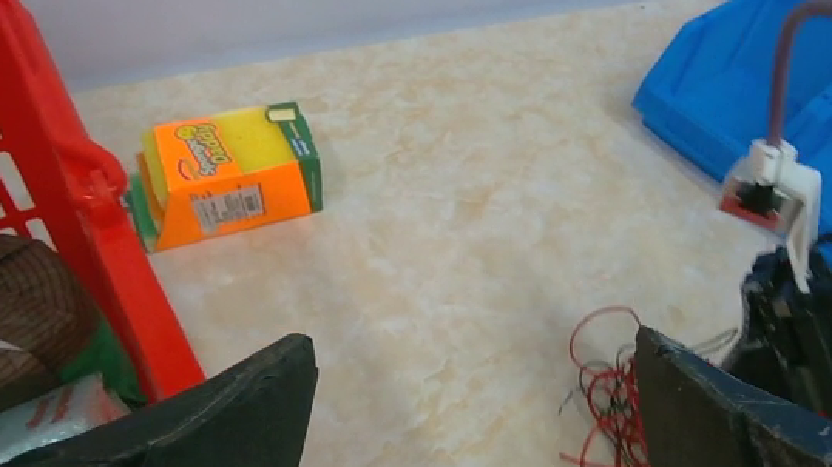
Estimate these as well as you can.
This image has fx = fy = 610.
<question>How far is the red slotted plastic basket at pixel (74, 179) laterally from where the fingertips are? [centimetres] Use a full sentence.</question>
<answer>The horizontal offset in the image from the tool tip to the red slotted plastic basket at pixel (74, 179) is 14.9 cm to the left.</answer>
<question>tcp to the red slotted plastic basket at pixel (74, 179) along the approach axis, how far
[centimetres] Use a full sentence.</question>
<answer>Along where the gripper points, the separation between its tips and the red slotted plastic basket at pixel (74, 179) is 8.6 cm.</answer>
